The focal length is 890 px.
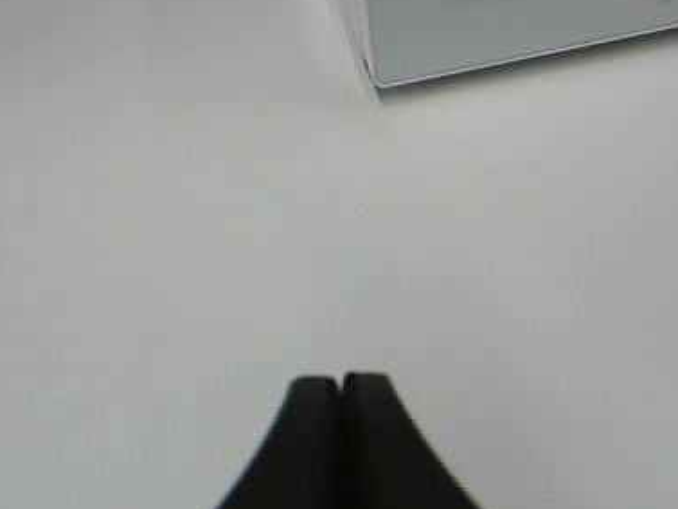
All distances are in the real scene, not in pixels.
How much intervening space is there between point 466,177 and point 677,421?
0.17 m

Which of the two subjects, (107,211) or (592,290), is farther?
(107,211)

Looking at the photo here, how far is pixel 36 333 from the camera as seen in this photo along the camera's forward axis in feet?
1.50

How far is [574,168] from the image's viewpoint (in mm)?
479

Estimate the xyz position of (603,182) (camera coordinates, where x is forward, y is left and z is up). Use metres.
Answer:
(0.470, -0.140, 0.038)

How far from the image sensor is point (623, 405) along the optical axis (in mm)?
390

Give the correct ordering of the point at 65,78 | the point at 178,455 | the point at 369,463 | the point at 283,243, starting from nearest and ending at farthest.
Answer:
the point at 369,463, the point at 178,455, the point at 283,243, the point at 65,78

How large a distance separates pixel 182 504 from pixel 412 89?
27.7 centimetres

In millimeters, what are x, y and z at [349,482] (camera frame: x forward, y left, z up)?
(97, -1, -25)

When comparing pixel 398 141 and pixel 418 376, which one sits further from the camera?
pixel 398 141

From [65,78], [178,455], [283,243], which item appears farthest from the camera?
[65,78]

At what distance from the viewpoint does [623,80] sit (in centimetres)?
51.7

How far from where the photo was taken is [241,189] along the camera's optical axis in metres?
0.50

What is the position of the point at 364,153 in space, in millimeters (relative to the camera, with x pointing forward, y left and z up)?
(507, -14, 58)

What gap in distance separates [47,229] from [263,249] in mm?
129

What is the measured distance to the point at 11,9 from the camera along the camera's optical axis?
2.120ft

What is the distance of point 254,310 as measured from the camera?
1.467ft

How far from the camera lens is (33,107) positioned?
572mm

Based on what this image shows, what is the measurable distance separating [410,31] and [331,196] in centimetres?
10.4

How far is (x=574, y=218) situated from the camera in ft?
1.50

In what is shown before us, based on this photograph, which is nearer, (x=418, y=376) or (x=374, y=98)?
(x=418, y=376)

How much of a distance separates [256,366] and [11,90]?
0.946ft

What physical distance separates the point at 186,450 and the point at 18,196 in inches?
8.18
